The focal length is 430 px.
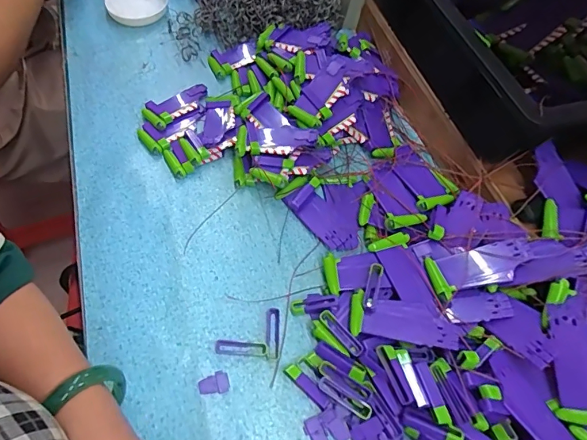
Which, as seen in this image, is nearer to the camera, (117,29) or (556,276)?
(556,276)

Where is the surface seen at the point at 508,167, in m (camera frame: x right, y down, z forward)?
(0.214, -0.057, 0.463)

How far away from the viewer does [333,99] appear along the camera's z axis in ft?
1.603

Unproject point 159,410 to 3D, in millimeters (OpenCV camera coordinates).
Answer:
(-119, 164, 379)

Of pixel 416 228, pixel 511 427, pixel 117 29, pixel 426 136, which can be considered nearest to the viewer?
pixel 511 427

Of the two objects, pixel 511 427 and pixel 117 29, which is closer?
pixel 511 427

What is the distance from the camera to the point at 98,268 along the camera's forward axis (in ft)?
1.378

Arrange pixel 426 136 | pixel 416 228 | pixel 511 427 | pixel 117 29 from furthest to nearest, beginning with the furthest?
pixel 117 29 → pixel 426 136 → pixel 416 228 → pixel 511 427

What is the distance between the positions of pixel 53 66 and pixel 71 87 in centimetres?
19.8

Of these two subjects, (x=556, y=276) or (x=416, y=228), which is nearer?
(x=556, y=276)

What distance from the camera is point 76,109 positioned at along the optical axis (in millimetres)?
503

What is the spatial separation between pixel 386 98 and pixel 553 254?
24.3 cm

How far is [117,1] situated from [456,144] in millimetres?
510

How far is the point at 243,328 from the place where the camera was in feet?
1.376

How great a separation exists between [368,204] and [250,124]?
161 mm

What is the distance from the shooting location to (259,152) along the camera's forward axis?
1.539 feet

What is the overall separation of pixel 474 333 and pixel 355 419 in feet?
0.431

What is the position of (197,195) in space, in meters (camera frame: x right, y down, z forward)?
(-0.111, -0.029, 0.475)

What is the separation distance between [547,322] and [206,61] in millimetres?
477

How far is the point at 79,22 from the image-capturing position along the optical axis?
57.3 cm

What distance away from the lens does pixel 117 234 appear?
0.438 meters

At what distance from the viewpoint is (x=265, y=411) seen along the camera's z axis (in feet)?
1.290

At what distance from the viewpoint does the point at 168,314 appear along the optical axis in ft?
1.357
